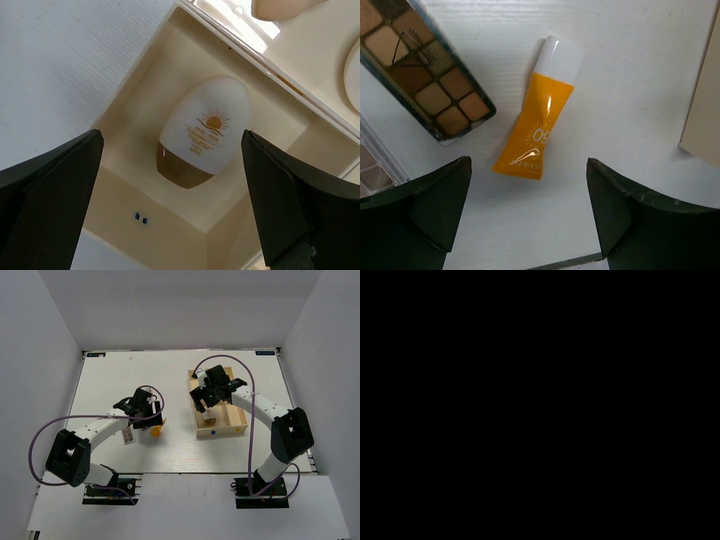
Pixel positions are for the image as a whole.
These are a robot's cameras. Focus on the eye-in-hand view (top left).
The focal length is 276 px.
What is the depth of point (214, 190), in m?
0.259
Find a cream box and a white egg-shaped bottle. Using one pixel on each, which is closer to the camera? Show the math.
Cream box: pixel (267, 66), depth ≈ 15.8 cm
White egg-shaped bottle: pixel (200, 133), depth ≈ 21.5 cm
Comparison: 15.8 < 21.5
Answer: cream box
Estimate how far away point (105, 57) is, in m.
0.234
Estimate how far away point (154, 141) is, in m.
0.248
